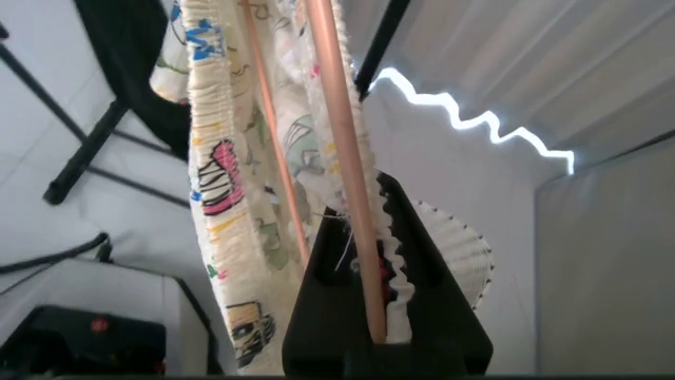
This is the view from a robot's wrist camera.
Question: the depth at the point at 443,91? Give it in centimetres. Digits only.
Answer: 137.2

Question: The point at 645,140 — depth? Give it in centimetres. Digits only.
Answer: 102.7

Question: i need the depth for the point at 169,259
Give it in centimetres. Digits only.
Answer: 100.5

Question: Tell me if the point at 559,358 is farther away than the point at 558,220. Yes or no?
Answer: no

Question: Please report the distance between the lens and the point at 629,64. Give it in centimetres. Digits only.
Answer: 98.0

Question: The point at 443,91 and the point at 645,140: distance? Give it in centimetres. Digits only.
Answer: 66.8

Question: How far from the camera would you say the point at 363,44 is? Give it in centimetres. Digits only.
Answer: 126.9

